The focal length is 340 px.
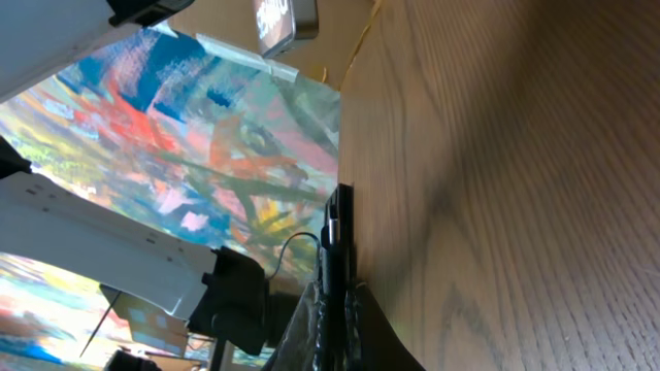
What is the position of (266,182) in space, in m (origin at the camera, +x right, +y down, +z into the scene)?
(-0.203, -0.004, 1.130)

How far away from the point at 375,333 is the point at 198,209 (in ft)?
4.293

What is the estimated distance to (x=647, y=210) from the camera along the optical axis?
14.0 centimetres

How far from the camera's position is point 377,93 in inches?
20.08

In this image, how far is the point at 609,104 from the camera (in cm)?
16.7

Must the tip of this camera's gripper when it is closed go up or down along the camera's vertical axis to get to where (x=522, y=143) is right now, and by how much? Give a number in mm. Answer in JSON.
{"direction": "up", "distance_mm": 61}

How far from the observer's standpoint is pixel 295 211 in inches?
49.20

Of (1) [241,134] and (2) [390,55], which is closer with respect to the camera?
(2) [390,55]

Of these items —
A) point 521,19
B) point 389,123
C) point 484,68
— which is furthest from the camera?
point 389,123

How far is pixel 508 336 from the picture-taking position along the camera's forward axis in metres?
0.184

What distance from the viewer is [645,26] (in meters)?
0.162

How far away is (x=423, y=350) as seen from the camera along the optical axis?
0.249m

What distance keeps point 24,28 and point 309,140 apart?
2.505 ft

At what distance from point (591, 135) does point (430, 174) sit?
14.3cm

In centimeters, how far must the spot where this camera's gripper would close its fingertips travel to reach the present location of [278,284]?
32.7

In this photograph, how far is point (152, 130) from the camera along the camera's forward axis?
97.0 centimetres

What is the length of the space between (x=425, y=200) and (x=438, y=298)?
0.089m

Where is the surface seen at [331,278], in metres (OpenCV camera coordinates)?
(0.001, 0.024, 0.085)

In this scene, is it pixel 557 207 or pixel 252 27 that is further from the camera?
pixel 252 27

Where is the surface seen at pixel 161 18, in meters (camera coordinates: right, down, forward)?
(-0.124, -0.125, 0.249)

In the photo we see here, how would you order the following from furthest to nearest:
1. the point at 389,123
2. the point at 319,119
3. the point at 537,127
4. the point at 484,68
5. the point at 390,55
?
the point at 319,119
the point at 390,55
the point at 389,123
the point at 484,68
the point at 537,127

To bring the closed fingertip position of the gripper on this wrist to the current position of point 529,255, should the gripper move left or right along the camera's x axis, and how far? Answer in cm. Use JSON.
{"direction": "right", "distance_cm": 11.4}

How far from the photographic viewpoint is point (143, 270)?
1.013 ft

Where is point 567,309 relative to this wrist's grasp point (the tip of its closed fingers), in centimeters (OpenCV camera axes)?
(11.5, 2.5, 6.3)

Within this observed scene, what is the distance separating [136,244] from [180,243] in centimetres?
4.5

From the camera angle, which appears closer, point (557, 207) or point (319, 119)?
point (557, 207)

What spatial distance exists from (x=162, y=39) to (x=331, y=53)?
0.387m
